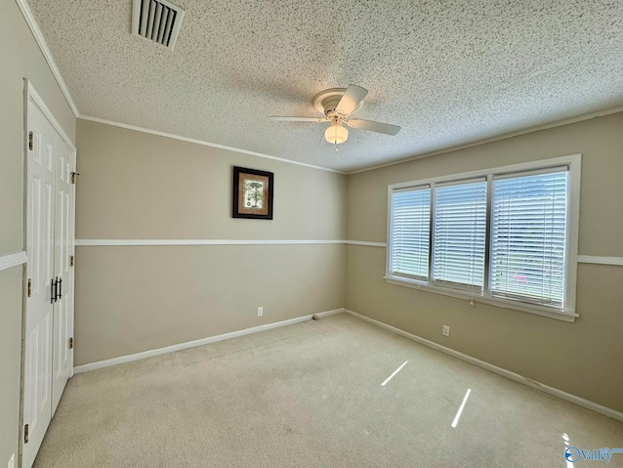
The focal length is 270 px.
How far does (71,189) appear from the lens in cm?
241

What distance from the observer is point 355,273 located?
4556mm

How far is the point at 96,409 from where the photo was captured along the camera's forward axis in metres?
2.07

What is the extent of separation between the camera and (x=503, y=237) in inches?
110

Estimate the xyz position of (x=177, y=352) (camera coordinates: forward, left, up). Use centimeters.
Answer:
(307, 155, -136)

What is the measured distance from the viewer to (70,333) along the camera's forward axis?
8.05 feet

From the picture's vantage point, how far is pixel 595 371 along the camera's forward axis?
2.24 metres

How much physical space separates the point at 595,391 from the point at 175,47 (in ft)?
13.2

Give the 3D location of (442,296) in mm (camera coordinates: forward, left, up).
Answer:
(3321, -1639, -780)

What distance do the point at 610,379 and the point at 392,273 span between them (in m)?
2.27

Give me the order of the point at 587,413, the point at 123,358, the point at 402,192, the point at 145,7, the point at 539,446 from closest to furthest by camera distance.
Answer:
the point at 145,7, the point at 539,446, the point at 587,413, the point at 123,358, the point at 402,192

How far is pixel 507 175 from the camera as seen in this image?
9.08 ft

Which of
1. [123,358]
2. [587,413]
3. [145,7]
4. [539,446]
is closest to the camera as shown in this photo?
[145,7]

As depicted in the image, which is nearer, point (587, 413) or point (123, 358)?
point (587, 413)

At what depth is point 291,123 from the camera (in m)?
2.61

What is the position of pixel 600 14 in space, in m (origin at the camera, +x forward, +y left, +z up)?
(1.24, -1.35, 1.03)

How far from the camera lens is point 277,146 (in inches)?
132

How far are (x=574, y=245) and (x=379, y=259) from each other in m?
2.23

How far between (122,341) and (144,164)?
1.88m

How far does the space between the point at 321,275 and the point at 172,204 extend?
8.11 feet

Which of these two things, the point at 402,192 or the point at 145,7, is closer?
the point at 145,7

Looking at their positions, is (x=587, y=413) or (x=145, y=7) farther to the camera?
(x=587, y=413)

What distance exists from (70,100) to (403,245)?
3.93 m
